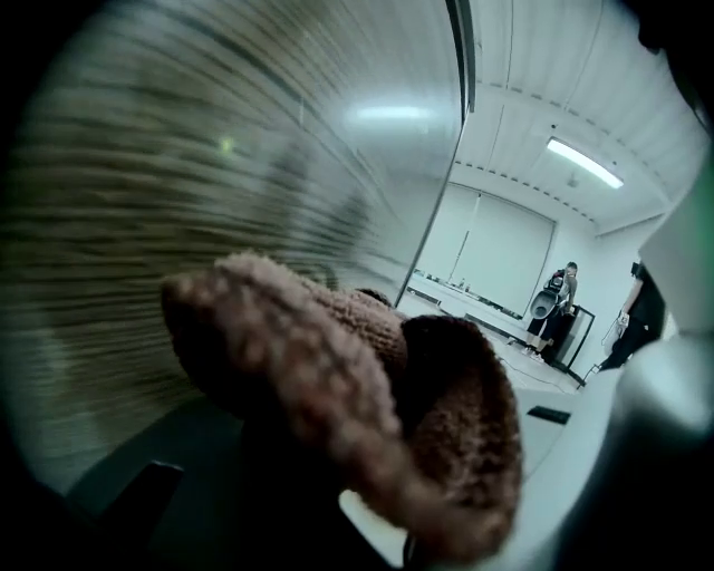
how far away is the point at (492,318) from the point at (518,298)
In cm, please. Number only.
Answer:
69
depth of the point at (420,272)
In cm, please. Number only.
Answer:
349
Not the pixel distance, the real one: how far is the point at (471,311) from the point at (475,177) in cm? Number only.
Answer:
276
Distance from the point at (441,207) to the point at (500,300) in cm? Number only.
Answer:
227
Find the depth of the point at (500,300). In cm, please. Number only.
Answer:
278
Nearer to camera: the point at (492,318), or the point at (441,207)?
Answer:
point at (492,318)
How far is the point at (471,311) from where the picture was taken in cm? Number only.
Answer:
292
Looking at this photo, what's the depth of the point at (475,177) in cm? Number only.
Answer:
276
